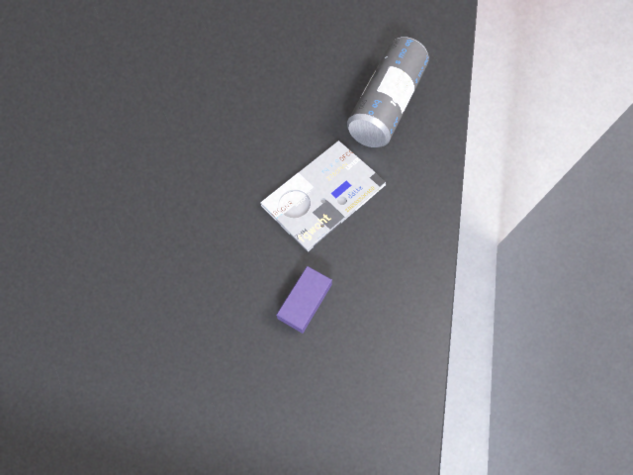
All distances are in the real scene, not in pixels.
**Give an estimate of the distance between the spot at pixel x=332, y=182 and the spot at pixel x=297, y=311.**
roughly 6 inches

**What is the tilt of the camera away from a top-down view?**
roughly 23 deg

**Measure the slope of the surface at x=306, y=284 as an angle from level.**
roughly 0 deg

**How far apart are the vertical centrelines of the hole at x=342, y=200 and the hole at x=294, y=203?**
roughly 2 inches

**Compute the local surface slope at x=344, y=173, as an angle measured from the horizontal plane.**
roughly 0 deg

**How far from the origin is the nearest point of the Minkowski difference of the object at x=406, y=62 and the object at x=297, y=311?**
roughly 7 inches

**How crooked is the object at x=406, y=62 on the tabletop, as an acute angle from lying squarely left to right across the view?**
roughly 64 deg

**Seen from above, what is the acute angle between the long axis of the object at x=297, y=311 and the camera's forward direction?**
roughly 32 deg

